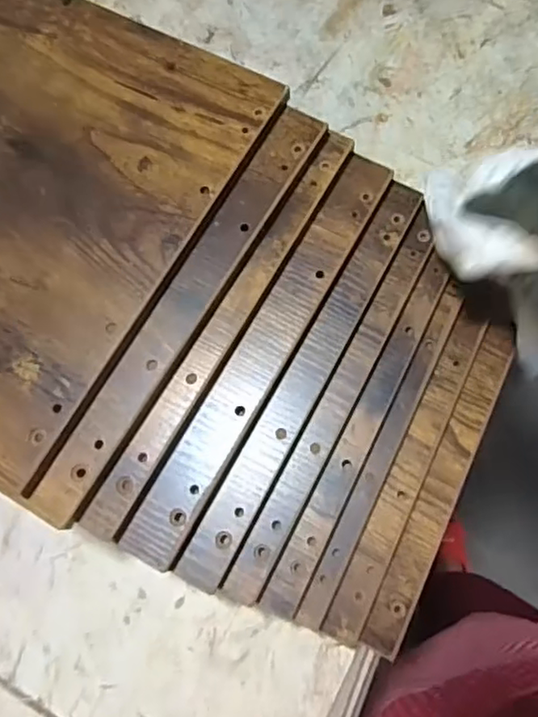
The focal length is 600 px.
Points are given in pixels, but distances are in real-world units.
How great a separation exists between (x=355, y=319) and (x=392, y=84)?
26.3 centimetres

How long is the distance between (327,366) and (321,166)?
0.423 feet

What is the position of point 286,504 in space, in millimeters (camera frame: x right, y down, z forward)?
(11, 83, 362)

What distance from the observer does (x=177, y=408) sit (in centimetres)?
34.3

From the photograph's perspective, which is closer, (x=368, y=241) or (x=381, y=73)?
(x=368, y=241)

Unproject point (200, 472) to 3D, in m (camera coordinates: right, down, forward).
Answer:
(-0.037, 0.061, 0.345)

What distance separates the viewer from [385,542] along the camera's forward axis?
0.389 meters

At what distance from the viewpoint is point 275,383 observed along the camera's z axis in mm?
361

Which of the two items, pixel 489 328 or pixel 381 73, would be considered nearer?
pixel 489 328

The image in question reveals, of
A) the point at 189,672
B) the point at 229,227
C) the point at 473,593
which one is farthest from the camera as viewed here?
the point at 473,593

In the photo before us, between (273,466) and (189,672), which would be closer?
(273,466)

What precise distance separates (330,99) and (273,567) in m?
0.378

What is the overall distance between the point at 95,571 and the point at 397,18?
52.3 cm

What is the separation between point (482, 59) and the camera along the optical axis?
0.505 m

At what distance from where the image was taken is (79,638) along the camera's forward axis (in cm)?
41.1

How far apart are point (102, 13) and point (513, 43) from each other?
1.203 ft

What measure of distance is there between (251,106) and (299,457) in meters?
0.217

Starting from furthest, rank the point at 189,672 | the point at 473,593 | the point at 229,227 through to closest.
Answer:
the point at 473,593 → the point at 189,672 → the point at 229,227

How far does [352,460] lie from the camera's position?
1.239 feet

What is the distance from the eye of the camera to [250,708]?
1.292 feet

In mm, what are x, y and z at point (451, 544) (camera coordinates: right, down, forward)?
(370, 369, 1238)

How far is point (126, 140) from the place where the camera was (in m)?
0.359

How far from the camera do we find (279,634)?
0.401 meters
